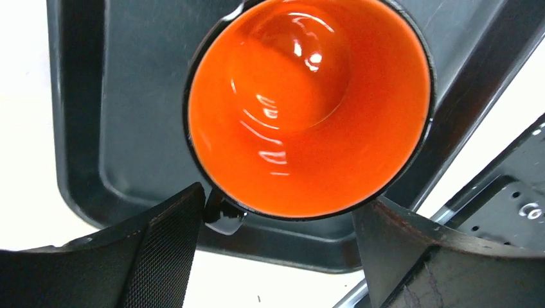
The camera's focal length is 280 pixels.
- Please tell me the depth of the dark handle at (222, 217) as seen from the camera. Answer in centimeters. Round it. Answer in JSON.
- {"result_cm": 13}
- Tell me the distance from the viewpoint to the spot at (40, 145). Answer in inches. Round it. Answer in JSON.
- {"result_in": 7}
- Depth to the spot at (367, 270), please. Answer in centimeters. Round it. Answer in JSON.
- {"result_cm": 12}
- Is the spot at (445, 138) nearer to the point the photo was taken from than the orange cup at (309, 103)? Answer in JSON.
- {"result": false}
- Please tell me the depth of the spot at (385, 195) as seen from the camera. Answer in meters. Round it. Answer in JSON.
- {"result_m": 0.22}
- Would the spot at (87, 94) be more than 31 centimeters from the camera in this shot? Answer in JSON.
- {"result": false}
